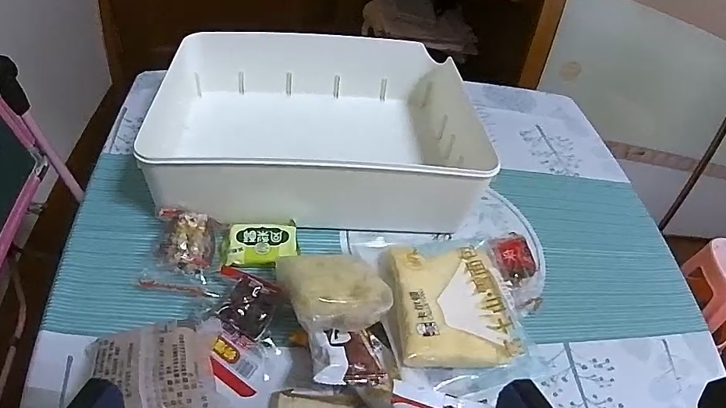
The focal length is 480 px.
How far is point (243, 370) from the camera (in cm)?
34.6
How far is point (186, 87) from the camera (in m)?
0.525
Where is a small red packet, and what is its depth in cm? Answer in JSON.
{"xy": [514, 257], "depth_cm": 38.9}
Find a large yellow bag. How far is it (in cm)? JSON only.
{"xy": [454, 306], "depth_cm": 34.7}
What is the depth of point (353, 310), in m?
0.318
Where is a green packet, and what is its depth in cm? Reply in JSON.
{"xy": [260, 245], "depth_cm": 40.4}
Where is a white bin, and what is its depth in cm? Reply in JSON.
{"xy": [317, 185], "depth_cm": 38.9}
